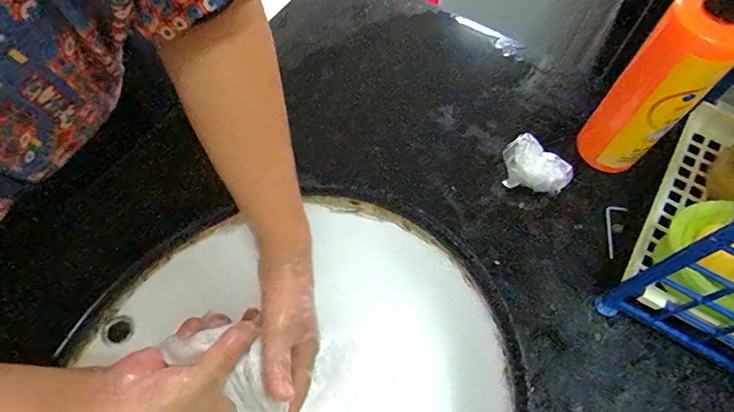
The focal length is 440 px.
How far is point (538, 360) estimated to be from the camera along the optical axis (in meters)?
0.364

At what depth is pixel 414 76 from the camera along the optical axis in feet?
1.623

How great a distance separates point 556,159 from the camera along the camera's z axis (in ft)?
1.332

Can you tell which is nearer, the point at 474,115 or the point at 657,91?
the point at 657,91

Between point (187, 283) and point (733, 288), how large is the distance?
0.459 meters

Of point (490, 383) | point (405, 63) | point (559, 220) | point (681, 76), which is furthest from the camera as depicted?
point (405, 63)

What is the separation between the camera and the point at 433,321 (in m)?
0.480

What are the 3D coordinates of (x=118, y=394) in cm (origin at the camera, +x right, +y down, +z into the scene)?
(-17.3, 13.1, 30.7)

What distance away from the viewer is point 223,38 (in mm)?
316

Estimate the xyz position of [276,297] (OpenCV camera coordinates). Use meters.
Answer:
(-0.074, 0.074, 0.359)

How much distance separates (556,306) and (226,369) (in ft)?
0.901

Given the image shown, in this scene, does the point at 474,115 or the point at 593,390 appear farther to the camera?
the point at 474,115

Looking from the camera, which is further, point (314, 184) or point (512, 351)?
point (314, 184)

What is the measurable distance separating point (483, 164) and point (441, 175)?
43mm

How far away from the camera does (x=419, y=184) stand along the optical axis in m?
0.437

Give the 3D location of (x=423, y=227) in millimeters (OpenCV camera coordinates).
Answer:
(54, 20, 423)

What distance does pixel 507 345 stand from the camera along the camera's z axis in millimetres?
381

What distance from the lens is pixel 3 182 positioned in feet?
0.905

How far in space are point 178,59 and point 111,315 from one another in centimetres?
24.4

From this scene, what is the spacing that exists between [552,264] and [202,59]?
33.4cm

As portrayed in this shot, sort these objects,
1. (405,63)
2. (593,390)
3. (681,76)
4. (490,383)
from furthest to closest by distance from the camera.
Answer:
(405,63), (490,383), (593,390), (681,76)

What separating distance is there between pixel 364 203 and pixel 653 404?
0.954 feet

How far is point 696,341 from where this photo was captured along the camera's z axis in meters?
0.341
